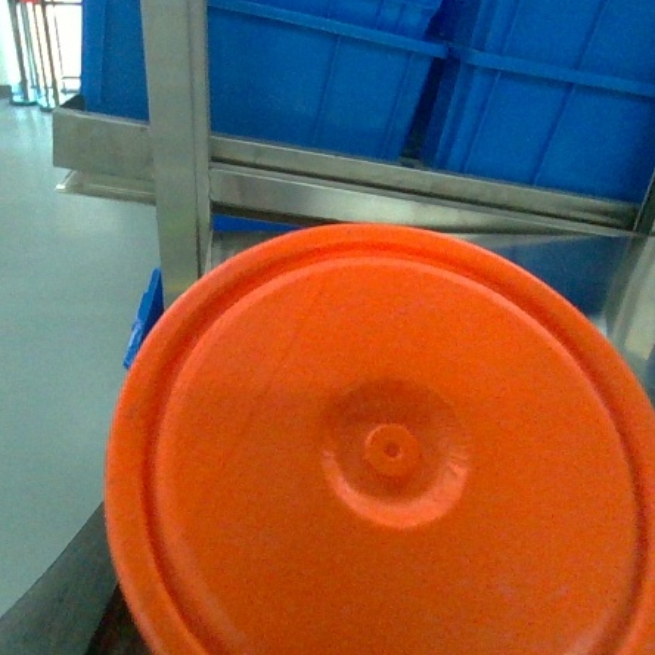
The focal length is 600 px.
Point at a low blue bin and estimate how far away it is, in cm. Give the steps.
Location: (514, 120)
Opposite edges: (539, 187), (561, 68)
Span in the image = sqrt((561 - 539)**2 + (187 - 68)**2) = 121 px
Actual span ~ 15.4 cm
Distance from the camera = focal length * actual span / span in the image = 600 * 15.4 / 121 = 76.4 cm
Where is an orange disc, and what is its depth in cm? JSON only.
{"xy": [382, 449], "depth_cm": 6.9}
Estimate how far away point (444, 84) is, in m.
0.79
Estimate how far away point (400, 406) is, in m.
0.07
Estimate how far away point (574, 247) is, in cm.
72.8
